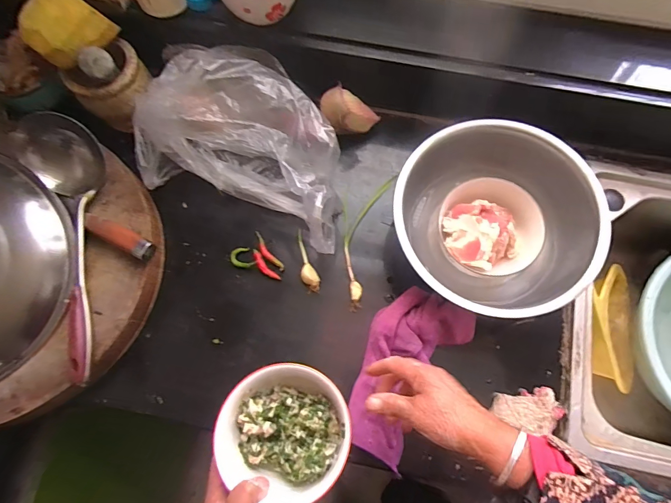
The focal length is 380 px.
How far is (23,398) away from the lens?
488mm

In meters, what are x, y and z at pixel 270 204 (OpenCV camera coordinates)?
(-0.099, -0.071, 0.608)

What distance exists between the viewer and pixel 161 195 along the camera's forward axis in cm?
61.3

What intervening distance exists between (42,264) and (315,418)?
425mm

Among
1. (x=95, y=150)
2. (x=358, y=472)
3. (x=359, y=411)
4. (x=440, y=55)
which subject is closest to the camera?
(x=359, y=411)

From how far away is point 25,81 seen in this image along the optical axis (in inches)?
26.80

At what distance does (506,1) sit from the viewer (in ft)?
1.820

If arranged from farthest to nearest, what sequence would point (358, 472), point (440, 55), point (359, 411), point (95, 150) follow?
point (358, 472)
point (440, 55)
point (95, 150)
point (359, 411)

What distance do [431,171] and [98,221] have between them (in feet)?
1.492

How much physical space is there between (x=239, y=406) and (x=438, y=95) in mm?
564

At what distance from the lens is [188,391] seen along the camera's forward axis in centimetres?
53.4

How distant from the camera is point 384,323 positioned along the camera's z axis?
489 millimetres

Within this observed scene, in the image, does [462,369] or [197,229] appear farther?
[197,229]

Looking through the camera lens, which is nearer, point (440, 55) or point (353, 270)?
point (353, 270)

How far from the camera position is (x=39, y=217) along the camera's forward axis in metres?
0.548

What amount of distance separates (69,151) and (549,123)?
0.745 m

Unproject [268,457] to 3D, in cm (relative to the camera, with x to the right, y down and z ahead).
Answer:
(-6.6, 20.7, 37.8)

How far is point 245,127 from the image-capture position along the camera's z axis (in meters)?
0.502

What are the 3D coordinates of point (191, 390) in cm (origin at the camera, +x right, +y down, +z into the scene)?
(-19.7, 19.4, 53.4)

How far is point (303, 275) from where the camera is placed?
1.782 ft

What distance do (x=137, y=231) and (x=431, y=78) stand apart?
50.6 centimetres

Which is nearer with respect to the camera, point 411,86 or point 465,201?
point 465,201

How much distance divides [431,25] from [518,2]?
0.405 ft
